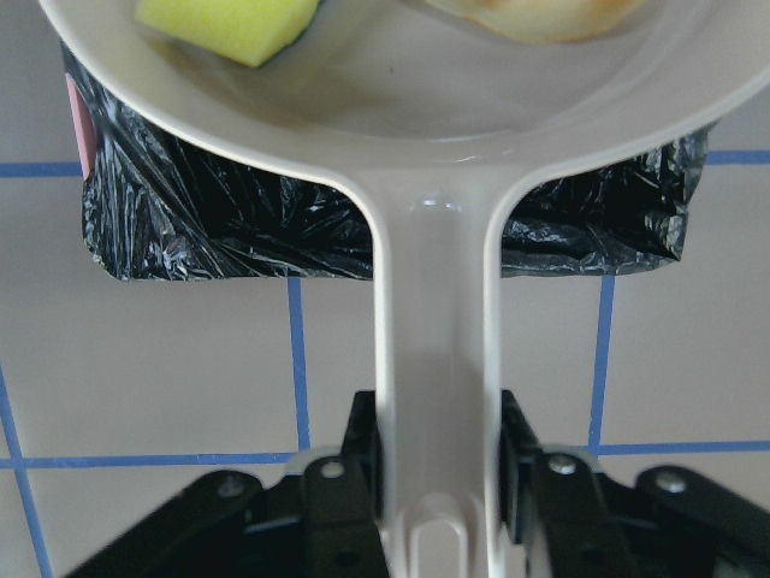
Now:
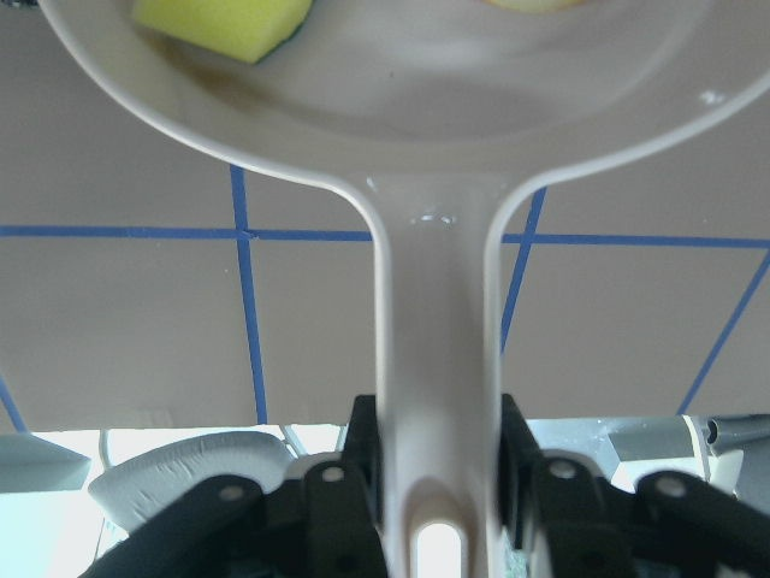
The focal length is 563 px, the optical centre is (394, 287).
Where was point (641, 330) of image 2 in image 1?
hidden
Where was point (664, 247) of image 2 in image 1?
[746, 454]
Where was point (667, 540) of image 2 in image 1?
on the gripper
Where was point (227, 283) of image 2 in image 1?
hidden
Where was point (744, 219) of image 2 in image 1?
out of view
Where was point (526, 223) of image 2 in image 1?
[589, 435]
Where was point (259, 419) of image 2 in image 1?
out of view
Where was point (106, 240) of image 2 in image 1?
[180, 469]
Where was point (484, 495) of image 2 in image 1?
moved
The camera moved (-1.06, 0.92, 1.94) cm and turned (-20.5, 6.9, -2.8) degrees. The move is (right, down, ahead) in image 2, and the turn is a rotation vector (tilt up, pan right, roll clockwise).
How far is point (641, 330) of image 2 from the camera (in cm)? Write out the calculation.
Match in image 1: hidden, so can't triangulate
Depth by eye: about 55.6 cm
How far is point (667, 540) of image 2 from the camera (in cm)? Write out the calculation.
Match in image 1: it moves with the camera, so can't triangulate
Depth by eye: about 9.8 cm
